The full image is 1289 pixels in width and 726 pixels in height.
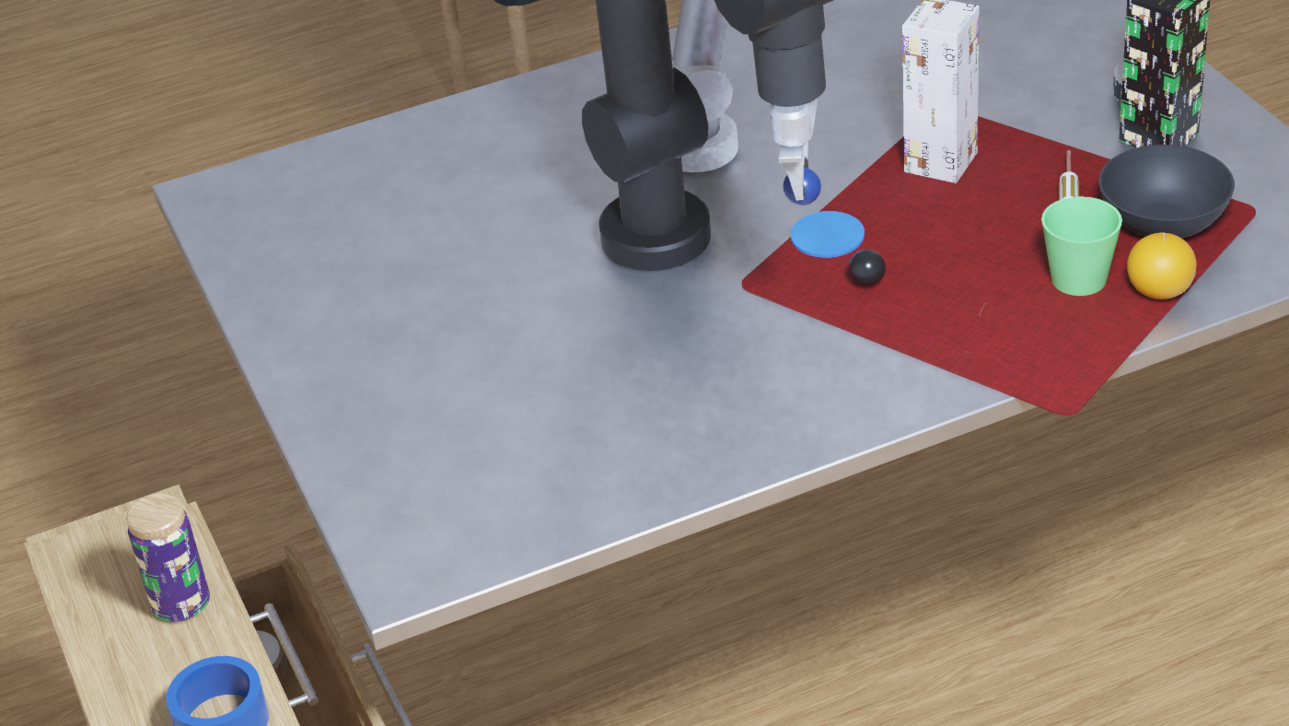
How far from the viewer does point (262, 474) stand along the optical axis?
11.743 ft

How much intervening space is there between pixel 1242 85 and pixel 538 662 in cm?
183.5

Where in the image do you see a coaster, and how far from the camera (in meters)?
[827, 234], 2.723 meters

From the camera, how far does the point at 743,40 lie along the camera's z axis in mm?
3089

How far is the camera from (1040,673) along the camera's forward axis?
122.97 inches

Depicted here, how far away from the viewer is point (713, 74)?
9.112 ft

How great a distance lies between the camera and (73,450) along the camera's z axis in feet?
12.017

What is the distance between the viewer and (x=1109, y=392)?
140.21 inches

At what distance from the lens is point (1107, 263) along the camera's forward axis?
2.575 metres

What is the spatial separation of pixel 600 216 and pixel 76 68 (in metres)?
2.175

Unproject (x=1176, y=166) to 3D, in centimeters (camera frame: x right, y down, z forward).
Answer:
(63.2, -23.4, 271.9)

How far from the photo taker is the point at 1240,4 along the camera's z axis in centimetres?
440.8

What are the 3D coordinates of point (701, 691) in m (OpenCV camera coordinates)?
(0.078, 0.452, 3.150)

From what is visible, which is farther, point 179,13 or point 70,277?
point 179,13

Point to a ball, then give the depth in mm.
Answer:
[866, 267], 2616 mm

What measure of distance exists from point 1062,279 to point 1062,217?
0.240ft

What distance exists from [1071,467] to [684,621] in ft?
2.122

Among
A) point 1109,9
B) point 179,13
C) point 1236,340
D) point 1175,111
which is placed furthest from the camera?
point 179,13

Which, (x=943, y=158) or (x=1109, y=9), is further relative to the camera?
(x=1109, y=9)
